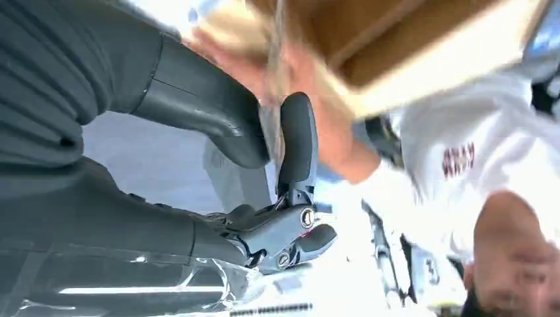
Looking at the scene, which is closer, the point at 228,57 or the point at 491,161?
the point at 228,57

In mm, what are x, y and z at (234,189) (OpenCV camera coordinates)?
(-195, 123, 1208)

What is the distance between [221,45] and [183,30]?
0.179ft

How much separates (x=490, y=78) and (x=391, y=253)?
1556 millimetres

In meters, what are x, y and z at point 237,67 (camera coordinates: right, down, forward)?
(-0.053, -0.116, 0.353)

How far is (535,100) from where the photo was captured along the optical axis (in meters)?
0.925

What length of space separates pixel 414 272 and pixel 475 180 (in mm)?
1383

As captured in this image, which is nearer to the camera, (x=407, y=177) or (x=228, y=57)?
(x=228, y=57)

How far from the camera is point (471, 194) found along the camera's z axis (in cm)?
61.9

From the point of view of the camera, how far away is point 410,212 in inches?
26.03

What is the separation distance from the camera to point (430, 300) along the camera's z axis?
66.25 inches

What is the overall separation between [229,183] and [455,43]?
977 mm

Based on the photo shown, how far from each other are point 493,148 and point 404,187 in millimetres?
204

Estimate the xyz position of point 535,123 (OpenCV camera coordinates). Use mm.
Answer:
(558, -81, 617)

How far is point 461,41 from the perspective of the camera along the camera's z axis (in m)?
0.418

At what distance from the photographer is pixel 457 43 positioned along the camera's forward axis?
1.380 ft

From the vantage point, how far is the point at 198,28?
31.2 centimetres

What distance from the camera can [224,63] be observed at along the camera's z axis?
13.45 inches

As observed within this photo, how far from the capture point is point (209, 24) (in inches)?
12.21

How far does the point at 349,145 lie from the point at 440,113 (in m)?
0.339
